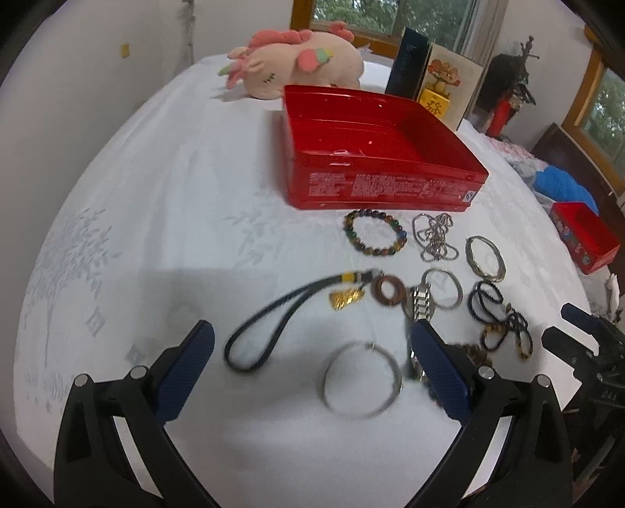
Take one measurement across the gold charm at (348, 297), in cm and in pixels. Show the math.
Physical size ≈ 3.0 cm
Edges: (330, 302), (364, 294)
Size in the image = √((364 - 330)² + (302 - 294)²) = 35 px
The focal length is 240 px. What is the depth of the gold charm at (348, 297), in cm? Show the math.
Distance = focal length · physical size / size in the image = 240 · 3.0 / 35 = 20.6 cm
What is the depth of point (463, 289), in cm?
21.4
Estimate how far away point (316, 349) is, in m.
0.171
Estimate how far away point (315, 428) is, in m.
0.138
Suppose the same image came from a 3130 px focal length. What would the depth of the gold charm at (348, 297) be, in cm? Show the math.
Distance = focal length · physical size / size in the image = 3130 · 3.0 / 35 = 268.3 cm
